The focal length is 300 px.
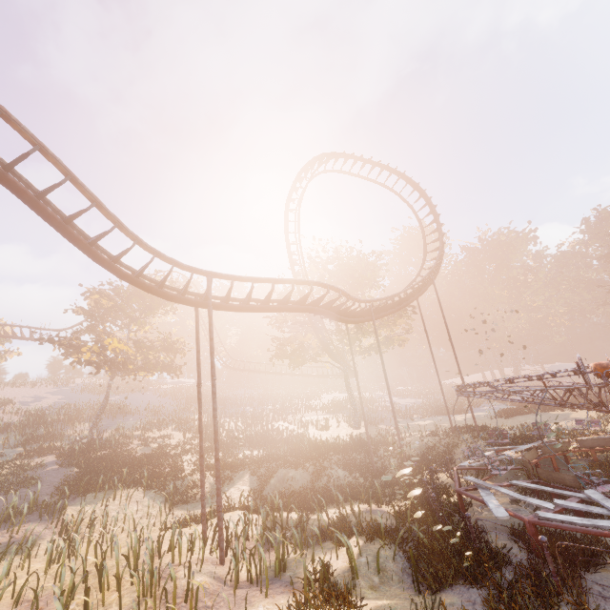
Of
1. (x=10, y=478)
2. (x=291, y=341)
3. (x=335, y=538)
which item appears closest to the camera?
(x=335, y=538)

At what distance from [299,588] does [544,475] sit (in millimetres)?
8472

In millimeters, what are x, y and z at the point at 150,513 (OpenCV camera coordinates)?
(-7256, 9757, 14289)

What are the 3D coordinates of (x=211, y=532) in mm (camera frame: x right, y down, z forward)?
(-3571, 8647, 11602)

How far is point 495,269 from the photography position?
220 feet

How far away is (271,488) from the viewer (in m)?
17.1

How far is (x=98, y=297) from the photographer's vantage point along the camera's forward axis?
2789cm

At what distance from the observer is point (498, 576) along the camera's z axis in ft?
23.0

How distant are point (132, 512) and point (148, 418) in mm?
22786

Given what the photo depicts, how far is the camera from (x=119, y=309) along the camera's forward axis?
27.9 m

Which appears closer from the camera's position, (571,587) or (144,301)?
(571,587)

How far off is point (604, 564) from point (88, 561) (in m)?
14.2

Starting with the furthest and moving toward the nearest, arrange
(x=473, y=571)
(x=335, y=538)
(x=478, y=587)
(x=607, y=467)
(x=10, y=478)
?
(x=10, y=478) → (x=607, y=467) → (x=335, y=538) → (x=473, y=571) → (x=478, y=587)

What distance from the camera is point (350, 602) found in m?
6.68

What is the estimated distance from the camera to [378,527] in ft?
33.5

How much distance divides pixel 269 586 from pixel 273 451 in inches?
614

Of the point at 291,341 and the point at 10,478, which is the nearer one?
the point at 10,478

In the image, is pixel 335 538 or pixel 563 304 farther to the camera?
pixel 563 304

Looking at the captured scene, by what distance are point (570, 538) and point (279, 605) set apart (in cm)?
763

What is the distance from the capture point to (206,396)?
47.5 m

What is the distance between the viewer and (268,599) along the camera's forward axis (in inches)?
297

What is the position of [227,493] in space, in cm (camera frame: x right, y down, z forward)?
(-431, 1043, 1691)

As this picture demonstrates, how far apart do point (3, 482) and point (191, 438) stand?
1274 centimetres
